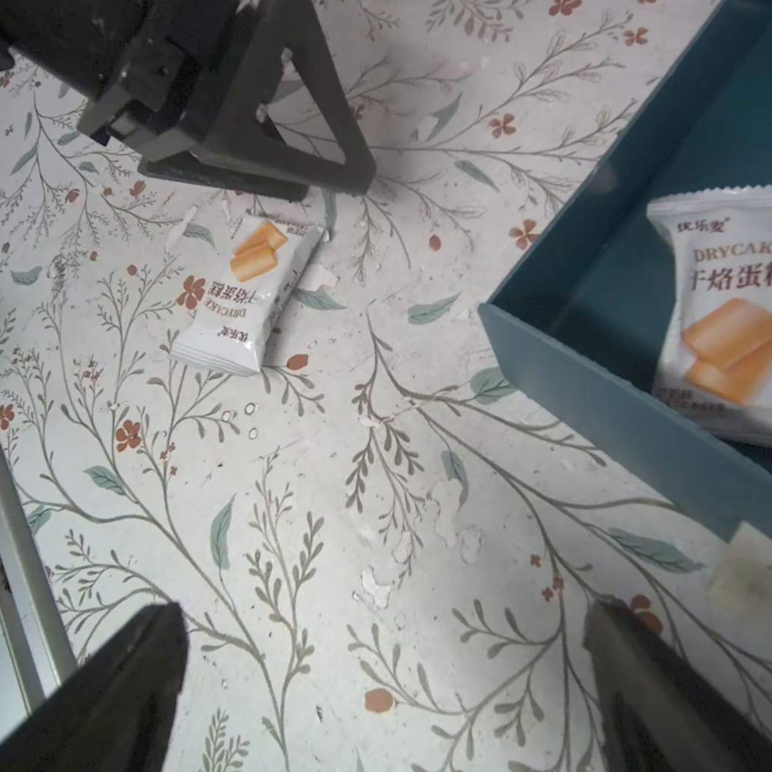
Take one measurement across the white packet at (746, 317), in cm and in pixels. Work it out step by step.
Actual size ≈ 8.4 cm
Edge pixels: (740, 188), (753, 444)
Size in the image = √((753 - 740)² + (444 - 188)²) = 256 px
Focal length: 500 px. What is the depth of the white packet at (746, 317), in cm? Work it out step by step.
Depth = focal length × actual size / size in the image = 500 × 8.4 / 256 = 16.4 cm
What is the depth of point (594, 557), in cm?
17.8
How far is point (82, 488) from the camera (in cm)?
25.6
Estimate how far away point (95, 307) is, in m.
0.302
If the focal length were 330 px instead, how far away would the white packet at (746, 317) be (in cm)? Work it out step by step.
Depth = focal length × actual size / size in the image = 330 × 8.4 / 256 = 10.8 cm
